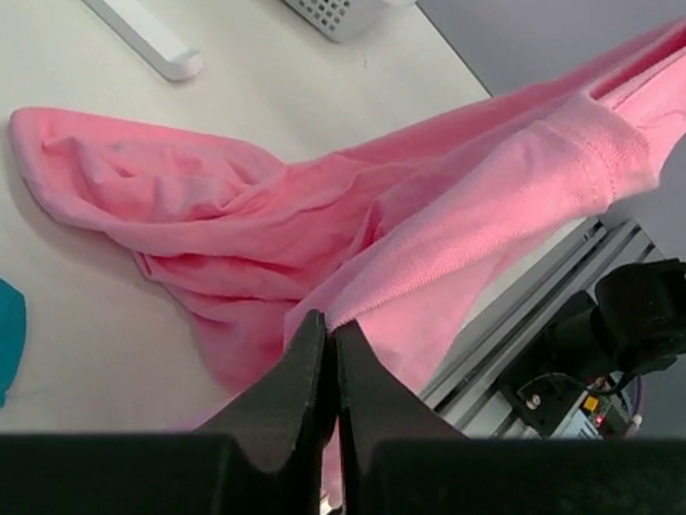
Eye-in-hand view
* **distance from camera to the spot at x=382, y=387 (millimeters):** 99
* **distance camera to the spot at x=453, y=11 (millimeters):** 873
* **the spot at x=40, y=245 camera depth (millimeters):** 420
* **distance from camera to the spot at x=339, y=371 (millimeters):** 109
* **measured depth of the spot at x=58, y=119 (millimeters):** 457
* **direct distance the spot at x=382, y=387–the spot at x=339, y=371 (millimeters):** 12
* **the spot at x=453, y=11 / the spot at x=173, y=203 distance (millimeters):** 597
